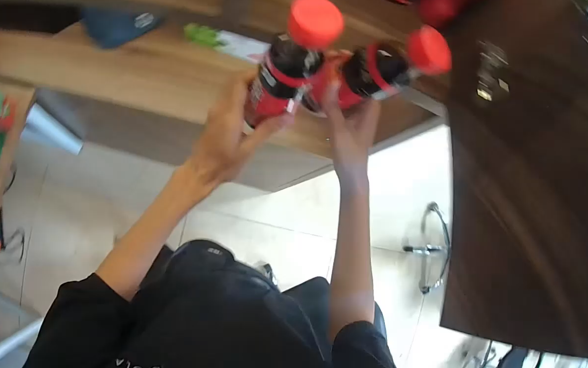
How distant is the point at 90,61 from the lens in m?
0.633

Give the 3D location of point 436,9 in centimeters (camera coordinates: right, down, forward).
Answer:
(26.5, -29.8, 42.6)

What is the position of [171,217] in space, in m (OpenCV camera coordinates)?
(-0.134, 0.038, 0.315)

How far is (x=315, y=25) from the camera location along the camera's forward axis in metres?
0.172

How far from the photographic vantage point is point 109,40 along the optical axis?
64.4 cm

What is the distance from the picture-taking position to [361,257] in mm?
387

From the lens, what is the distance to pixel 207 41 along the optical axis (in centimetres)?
71.8

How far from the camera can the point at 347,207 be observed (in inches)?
14.89

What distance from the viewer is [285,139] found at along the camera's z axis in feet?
2.599

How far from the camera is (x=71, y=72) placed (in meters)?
0.610

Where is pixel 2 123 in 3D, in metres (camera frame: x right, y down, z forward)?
(-0.729, -0.150, 0.483)

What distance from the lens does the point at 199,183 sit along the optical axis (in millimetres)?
320
